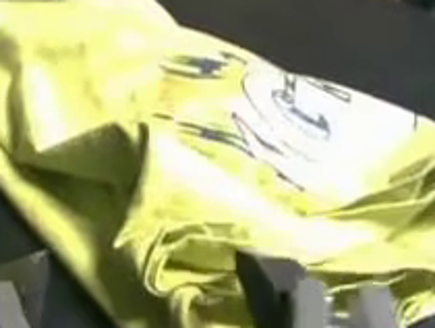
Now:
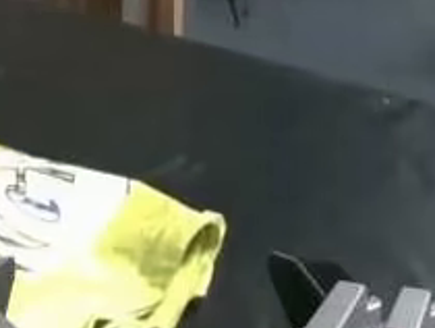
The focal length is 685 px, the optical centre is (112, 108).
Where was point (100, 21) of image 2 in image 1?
out of view
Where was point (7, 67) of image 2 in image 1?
out of view
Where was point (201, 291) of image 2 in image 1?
out of view
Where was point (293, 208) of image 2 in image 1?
out of view
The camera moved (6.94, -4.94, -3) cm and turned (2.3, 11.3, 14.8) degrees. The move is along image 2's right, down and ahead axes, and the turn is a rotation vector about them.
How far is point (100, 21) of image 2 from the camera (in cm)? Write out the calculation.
Same point in image 1: out of view, so can't triangulate
Depth by eye ≈ 79.7 cm
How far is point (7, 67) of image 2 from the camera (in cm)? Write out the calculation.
Same point in image 1: out of view, so can't triangulate
Depth by eye ≈ 67.0 cm
